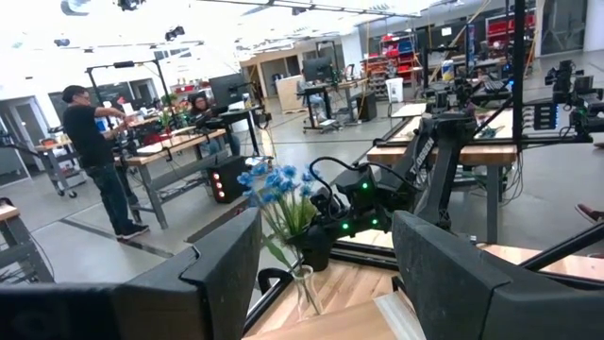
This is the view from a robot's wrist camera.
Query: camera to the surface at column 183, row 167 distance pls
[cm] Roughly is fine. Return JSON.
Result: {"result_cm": 368}
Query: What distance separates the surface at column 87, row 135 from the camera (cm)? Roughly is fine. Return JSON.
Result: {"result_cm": 309}
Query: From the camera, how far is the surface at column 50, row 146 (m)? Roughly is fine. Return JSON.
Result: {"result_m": 5.09}
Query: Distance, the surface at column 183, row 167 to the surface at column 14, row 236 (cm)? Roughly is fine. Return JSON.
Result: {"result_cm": 163}
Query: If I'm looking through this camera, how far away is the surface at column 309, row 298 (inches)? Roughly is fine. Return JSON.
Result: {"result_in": 28}
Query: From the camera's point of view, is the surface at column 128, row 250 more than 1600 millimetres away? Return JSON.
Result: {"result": true}
